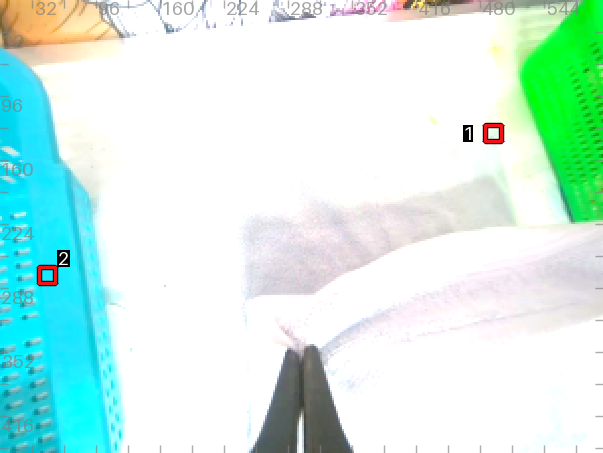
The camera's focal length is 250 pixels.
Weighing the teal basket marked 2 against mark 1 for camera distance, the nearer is the teal basket marked 2.
